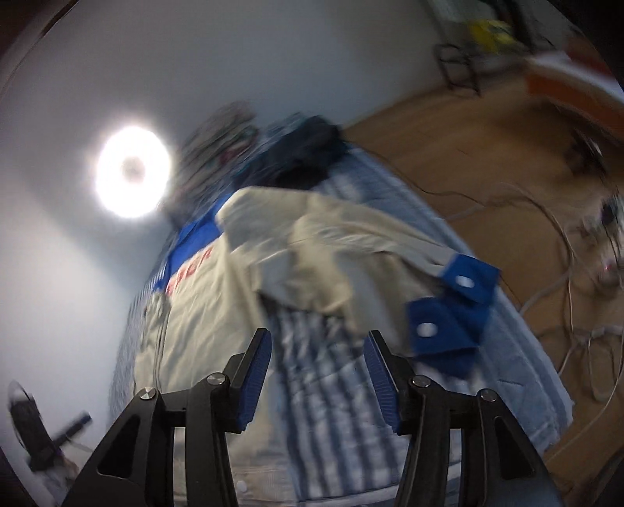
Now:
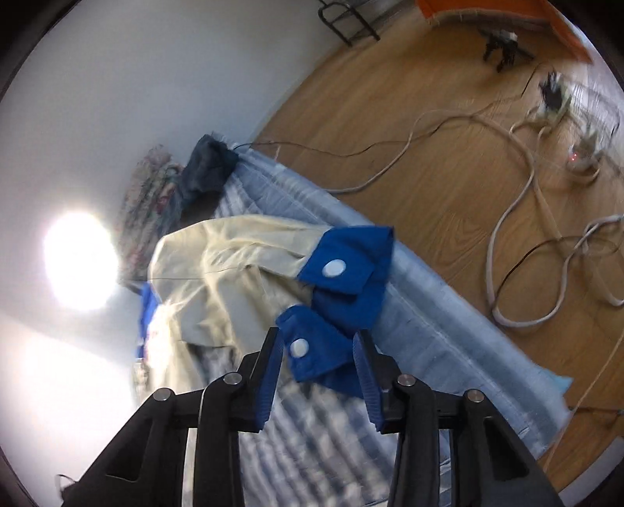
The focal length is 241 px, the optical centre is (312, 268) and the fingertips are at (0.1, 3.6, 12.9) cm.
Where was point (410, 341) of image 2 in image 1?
[500, 344]
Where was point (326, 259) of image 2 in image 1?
[457, 272]
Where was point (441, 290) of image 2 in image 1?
[521, 320]
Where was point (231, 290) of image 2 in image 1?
[352, 265]
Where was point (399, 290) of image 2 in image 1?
[497, 311]
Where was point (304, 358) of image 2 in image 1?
[428, 338]
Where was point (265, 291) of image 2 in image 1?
[401, 277]
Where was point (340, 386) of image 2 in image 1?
[447, 366]
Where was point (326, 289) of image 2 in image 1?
[458, 293]
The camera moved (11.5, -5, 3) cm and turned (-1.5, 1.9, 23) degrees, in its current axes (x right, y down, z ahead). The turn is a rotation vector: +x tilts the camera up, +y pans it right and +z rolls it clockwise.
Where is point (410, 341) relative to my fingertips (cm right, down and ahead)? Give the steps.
Match in image 1: (500, 344)
Lens distortion: too large to triangulate
Estimated depth: about 13.6 cm
Right of the camera: about 6.0 cm
Down from the camera: about 4.5 cm
From the fingertips = (right, down, depth) - fingertips = (6.0, 4.5, 13.6) - (0.1, 3.6, 12.9) = (5.9, 0.9, 0.7) cm
If I closed now, would that point be between the fingertips? no
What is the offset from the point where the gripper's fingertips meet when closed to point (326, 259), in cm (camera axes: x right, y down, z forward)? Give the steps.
Match in image 1: (457, 272)
Lens distortion: too large to triangulate
Estimated depth: about 17.4 cm
Right of the camera = (x - centre x) * depth / focal length = (326 - 312) * 17.4 / 241 = 1.0 cm
Down from the camera = (y - centre y) * depth / focal length = (259 - 268) * 17.4 / 241 = -0.6 cm
From the fingertips = (right, down, depth) - fingertips = (1.0, -0.6, 17.4) - (0.1, 3.6, 12.9) = (0.9, -4.2, 4.5) cm
If I closed now, would that point be between the fingertips? no
